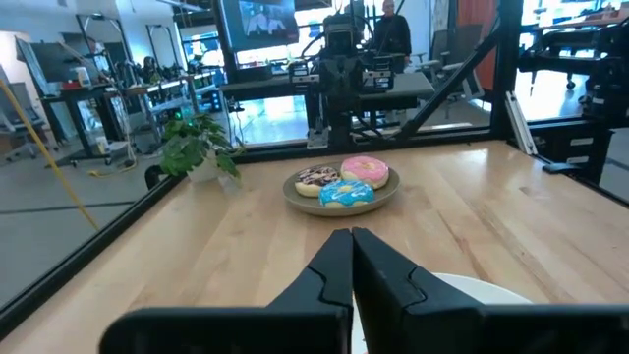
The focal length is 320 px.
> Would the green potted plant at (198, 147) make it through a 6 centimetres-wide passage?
No
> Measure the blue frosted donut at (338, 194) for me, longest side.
Approx. 7.8 centimetres
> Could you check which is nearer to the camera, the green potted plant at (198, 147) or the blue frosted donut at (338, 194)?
The blue frosted donut
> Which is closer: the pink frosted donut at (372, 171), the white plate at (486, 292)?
The white plate
